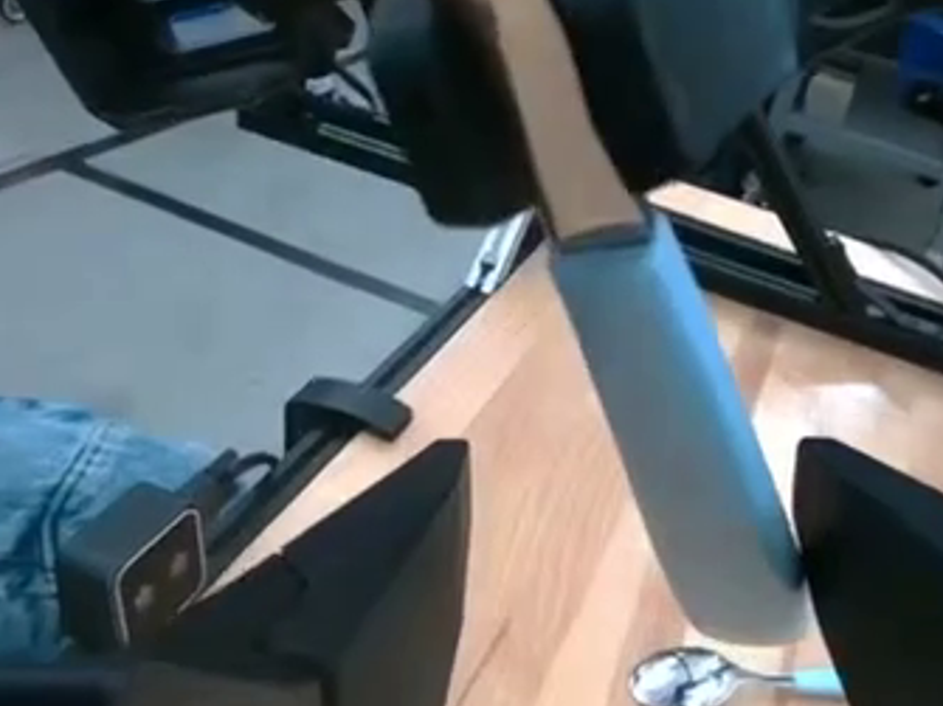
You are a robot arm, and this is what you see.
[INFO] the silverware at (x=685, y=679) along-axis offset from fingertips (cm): 19.7
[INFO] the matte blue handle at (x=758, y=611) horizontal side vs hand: right
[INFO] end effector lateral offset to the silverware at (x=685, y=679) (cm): 4.6 to the right
